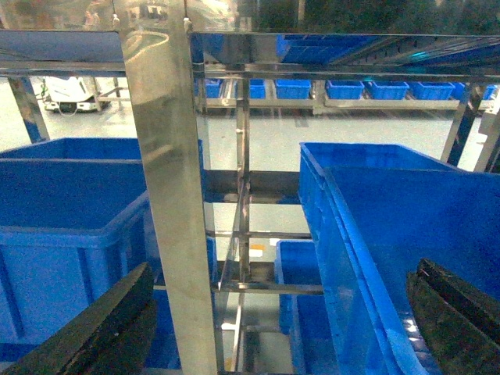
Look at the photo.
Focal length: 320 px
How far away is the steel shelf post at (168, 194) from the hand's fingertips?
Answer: approximately 5.2 inches
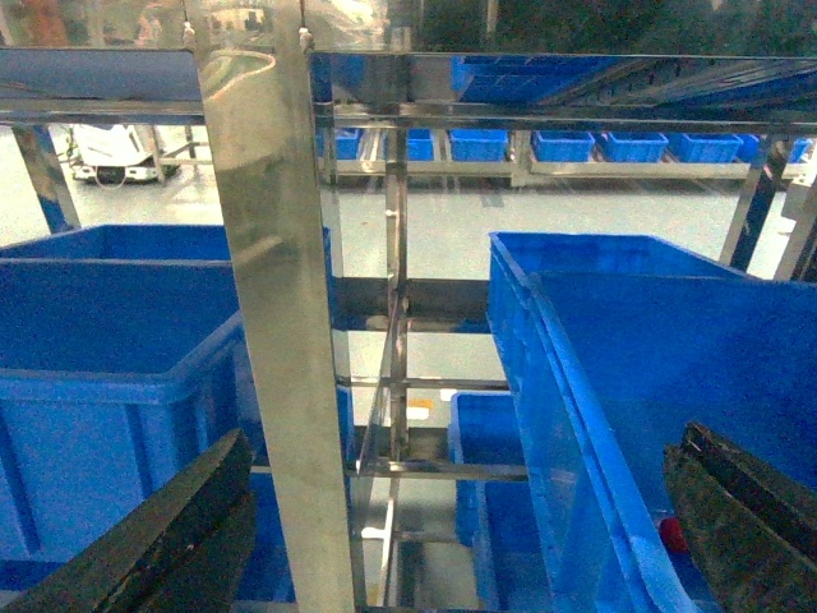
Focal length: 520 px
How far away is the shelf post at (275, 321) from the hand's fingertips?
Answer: approximately 5.2 inches
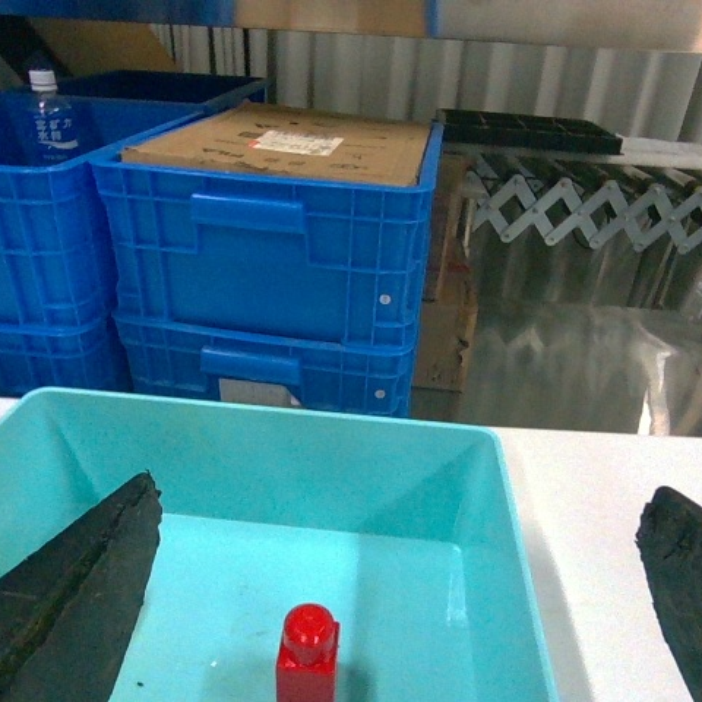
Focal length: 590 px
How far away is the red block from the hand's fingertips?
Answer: approximately 9.2 inches
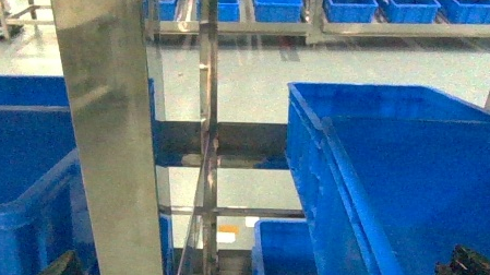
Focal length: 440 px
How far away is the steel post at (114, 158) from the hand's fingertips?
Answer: approximately 5.2 inches
